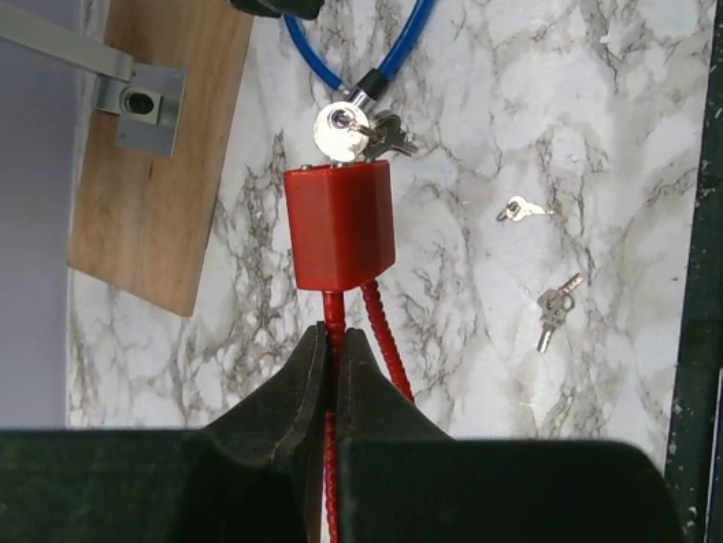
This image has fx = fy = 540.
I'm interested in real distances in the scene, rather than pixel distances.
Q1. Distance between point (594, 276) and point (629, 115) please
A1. 127 millimeters.

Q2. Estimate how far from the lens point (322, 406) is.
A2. 91 millimeters.

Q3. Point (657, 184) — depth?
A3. 405 millimeters.

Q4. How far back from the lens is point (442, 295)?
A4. 483 millimeters.

